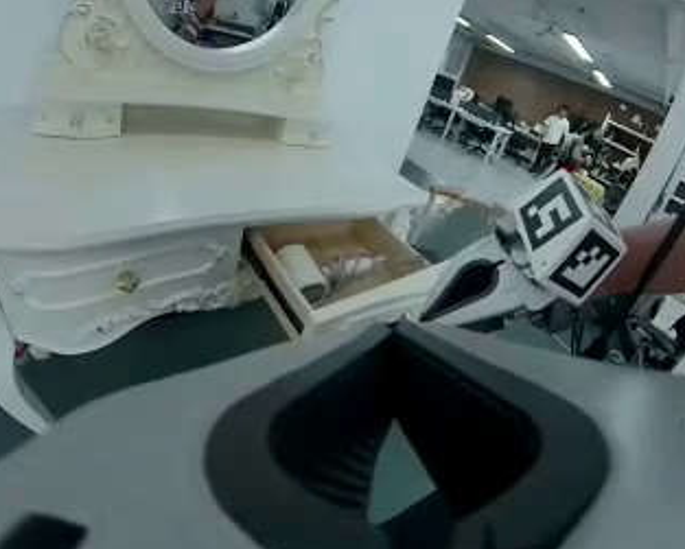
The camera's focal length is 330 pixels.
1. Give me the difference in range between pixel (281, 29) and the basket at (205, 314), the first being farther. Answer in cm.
Can't see any basket.
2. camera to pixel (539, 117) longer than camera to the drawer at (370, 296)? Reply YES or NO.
YES.
